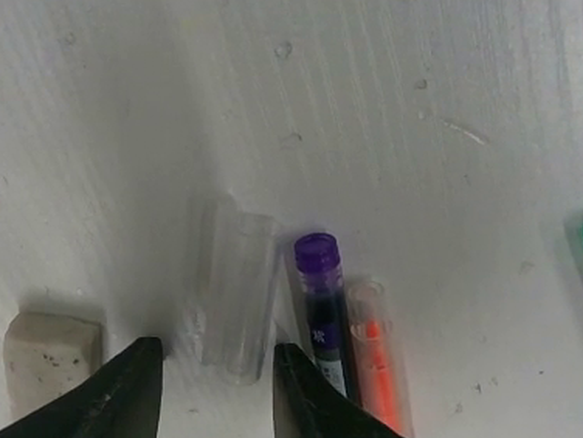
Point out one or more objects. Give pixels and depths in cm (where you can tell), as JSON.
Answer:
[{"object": "purple-capped pen", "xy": [321, 309], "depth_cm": 13.4}, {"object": "orange pen", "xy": [376, 361], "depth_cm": 14.2}, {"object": "tan eraser", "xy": [50, 356], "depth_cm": 13.1}, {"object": "clear tube", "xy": [238, 291]}]

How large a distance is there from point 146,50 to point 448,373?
102 millimetres

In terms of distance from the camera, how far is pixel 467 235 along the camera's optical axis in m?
0.134

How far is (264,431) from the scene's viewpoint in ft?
0.514

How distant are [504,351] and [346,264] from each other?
0.046 metres

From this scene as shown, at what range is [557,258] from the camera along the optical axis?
0.451ft

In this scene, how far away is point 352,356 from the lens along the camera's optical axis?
0.464 ft

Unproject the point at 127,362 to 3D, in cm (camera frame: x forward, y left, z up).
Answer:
(12.0, 3.4, -2.9)

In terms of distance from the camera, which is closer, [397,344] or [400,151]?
[400,151]

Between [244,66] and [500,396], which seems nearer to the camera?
[244,66]

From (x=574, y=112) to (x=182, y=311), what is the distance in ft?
0.300

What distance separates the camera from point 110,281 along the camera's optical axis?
5.34 inches

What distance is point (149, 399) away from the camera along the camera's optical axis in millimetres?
128

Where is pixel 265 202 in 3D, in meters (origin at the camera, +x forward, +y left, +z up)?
(0.129, 0.006, 0.003)

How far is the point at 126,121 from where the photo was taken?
0.120 meters

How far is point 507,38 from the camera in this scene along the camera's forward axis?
0.385 feet

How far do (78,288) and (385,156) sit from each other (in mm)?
74

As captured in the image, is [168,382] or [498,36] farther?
[168,382]
